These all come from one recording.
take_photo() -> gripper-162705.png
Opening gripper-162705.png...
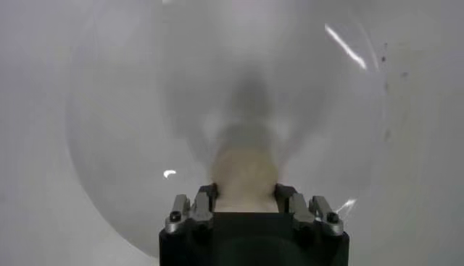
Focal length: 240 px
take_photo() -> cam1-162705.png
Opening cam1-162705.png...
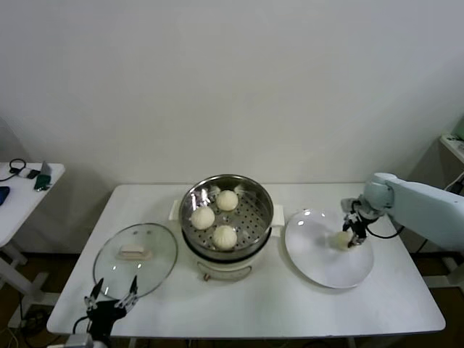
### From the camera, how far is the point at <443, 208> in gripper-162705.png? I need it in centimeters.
29 centimeters

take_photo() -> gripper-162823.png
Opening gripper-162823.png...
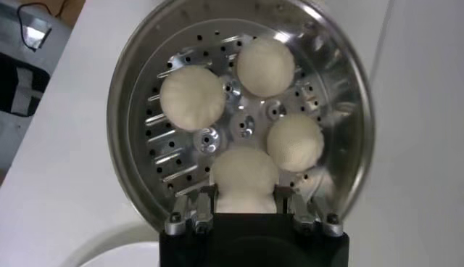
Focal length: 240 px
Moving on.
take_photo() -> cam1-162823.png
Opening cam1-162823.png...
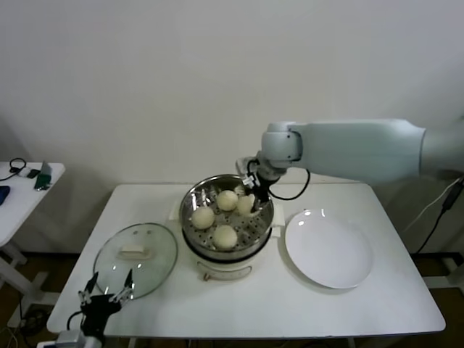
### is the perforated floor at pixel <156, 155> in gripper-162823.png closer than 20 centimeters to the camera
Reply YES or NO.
NO

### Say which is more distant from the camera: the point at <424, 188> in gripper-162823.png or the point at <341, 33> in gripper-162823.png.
the point at <424, 188> in gripper-162823.png

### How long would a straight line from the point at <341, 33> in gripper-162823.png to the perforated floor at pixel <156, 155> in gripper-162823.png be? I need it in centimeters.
26 centimeters

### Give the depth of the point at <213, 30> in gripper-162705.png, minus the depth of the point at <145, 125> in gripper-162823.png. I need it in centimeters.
-4 centimeters

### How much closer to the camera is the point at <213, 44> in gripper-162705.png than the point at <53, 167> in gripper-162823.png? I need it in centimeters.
13 centimeters

